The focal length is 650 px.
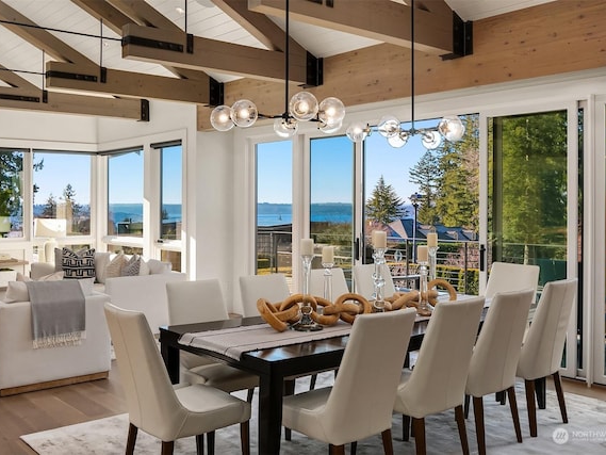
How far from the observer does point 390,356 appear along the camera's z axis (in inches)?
112

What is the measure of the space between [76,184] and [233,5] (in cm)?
599

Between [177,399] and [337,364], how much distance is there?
0.78m

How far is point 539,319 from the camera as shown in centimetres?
377

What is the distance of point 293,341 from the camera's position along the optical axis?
10.8 ft

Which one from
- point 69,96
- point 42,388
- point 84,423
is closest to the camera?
point 84,423

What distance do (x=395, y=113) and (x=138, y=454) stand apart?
389 centimetres

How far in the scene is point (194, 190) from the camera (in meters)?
7.96

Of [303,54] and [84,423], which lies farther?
[303,54]

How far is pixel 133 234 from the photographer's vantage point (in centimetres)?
972

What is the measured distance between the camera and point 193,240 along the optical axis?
797 centimetres

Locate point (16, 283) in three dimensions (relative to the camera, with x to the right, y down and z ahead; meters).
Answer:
(-2.07, 0.41, 4.69)

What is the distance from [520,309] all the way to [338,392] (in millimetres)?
1260

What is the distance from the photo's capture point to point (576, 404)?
444 cm

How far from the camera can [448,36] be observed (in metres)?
5.16

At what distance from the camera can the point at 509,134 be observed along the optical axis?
210 inches

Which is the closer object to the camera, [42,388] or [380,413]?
[380,413]

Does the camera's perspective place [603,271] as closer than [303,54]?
Yes

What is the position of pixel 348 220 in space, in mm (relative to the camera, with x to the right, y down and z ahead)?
(483, -79, 6905)

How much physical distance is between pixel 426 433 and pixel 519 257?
6.55ft

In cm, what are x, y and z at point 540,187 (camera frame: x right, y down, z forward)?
(186, -32, 515)

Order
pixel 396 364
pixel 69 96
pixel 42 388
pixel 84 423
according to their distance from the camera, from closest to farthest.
pixel 396 364
pixel 84 423
pixel 42 388
pixel 69 96

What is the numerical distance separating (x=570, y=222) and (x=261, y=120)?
11.8 ft
